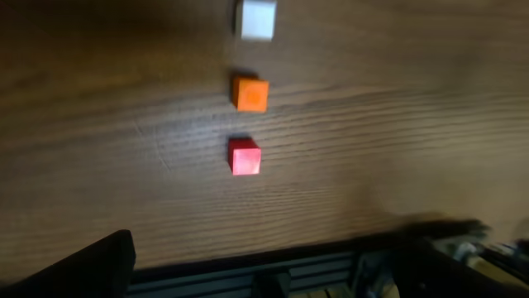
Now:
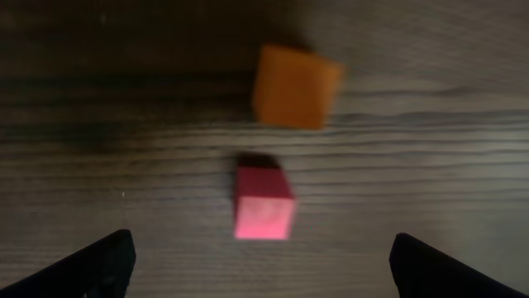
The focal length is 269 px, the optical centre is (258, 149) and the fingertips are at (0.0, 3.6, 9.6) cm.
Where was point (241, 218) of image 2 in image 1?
[236, 165]
